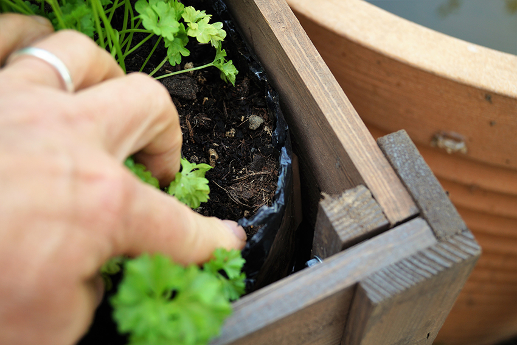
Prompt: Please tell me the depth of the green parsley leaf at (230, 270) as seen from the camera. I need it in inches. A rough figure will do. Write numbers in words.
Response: nine inches

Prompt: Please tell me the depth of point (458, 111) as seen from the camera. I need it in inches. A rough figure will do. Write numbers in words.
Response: thirteen inches

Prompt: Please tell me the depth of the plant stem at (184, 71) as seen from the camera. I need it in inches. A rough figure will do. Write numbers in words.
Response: twelve inches

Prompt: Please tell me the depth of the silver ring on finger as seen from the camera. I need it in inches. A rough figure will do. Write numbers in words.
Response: eight inches

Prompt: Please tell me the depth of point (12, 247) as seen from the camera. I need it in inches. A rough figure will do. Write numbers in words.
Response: seven inches

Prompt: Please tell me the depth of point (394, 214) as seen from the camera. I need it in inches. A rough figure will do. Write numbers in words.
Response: nine inches

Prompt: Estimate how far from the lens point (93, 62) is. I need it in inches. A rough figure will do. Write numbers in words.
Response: eight inches

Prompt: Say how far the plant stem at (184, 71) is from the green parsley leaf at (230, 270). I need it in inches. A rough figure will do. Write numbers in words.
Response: five inches

